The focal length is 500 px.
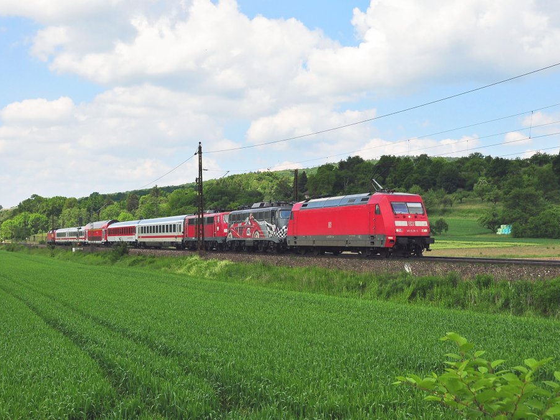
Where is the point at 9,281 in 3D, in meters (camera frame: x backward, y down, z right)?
(-28.84, 4.20, -15.79)

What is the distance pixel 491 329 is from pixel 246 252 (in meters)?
32.8

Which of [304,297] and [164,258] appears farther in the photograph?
[164,258]

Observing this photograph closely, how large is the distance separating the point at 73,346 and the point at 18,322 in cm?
444

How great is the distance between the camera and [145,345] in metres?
10.5

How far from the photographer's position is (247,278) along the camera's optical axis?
28.6m

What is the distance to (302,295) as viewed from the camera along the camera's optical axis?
20.3 metres

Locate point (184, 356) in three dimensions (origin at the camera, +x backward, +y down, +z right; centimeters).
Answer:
(-952, 280, -183)

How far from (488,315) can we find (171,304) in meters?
10.1

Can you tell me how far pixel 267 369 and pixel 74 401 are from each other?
2.94 m

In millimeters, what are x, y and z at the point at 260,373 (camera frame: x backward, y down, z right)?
(-7983, 2605, -309)

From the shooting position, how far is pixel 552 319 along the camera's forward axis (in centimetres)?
1446

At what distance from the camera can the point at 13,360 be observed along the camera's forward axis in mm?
9212

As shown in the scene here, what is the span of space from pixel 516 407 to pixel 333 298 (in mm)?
15647

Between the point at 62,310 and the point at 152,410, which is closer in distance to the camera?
the point at 152,410

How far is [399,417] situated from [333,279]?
17.7m

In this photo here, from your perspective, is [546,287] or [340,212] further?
[340,212]

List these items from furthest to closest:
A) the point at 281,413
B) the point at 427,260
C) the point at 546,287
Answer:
1. the point at 427,260
2. the point at 546,287
3. the point at 281,413

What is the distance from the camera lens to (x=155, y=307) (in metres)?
16.5

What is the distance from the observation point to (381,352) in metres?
9.44

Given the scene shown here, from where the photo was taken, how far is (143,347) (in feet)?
33.5

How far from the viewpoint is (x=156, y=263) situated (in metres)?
39.6

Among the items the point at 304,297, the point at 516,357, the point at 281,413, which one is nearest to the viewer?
the point at 281,413
